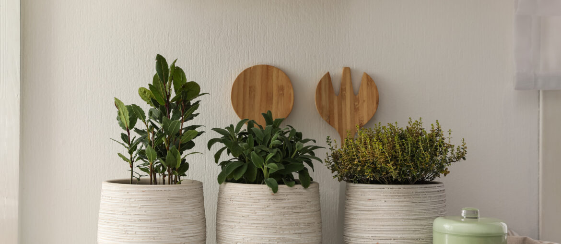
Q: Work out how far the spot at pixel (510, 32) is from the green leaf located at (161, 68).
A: 61.5 centimetres
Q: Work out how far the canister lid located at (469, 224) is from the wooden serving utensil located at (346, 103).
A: 30.9 centimetres
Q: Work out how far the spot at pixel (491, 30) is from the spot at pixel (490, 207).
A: 30.9 centimetres
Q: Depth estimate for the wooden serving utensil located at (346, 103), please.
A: 99.7 centimetres
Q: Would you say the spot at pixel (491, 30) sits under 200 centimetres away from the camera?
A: yes
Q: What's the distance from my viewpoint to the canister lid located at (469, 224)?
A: 77.8 centimetres
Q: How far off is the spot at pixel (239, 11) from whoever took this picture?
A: 100.2 centimetres
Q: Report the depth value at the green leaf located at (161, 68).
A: 83.7 centimetres
